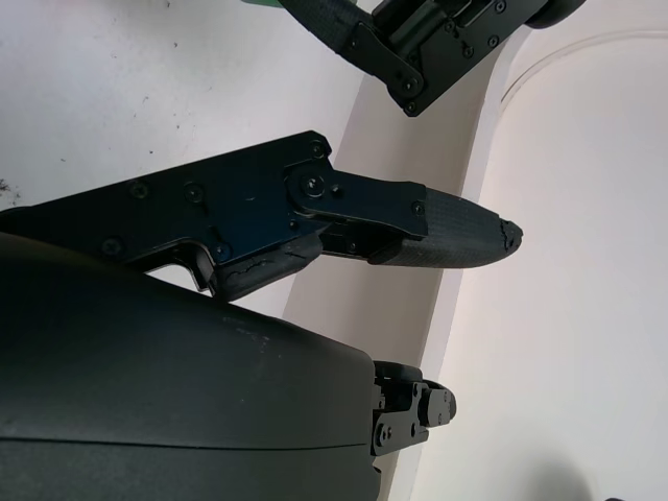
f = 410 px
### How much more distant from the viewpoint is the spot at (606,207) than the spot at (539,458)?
0.127 meters.

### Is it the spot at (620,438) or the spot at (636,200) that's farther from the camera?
The spot at (636,200).

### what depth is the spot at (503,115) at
0.788 meters.

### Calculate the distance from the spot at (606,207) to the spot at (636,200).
0.059 meters.

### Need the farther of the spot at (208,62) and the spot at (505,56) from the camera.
The spot at (505,56).

